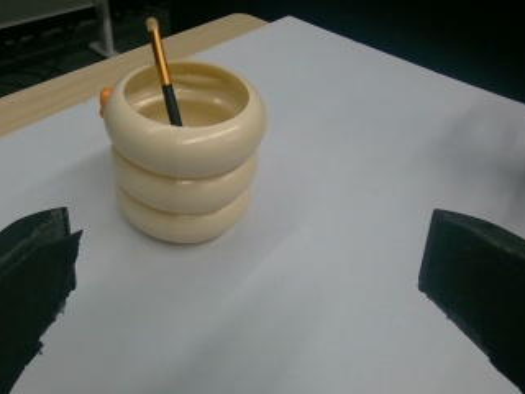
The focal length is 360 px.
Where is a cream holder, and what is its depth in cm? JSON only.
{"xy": [184, 168], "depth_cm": 20.6}
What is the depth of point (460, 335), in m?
0.235
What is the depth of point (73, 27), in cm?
208.5
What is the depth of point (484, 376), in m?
0.218
